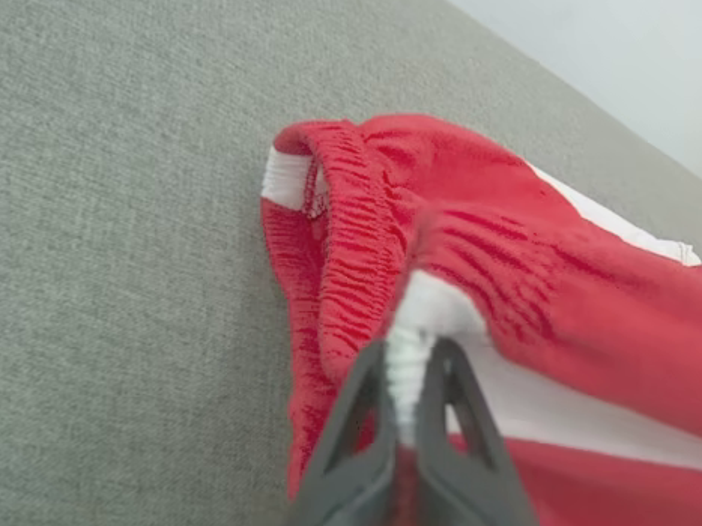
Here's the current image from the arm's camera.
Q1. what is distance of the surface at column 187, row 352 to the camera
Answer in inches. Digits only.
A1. 7.7

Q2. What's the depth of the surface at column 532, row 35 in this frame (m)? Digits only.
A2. 0.694

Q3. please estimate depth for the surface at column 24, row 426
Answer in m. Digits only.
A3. 0.163

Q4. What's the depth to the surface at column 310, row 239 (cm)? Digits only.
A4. 22.4

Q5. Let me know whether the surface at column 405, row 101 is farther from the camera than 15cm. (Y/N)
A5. Y

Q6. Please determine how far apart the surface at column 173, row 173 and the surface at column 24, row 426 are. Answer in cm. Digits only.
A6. 8.9

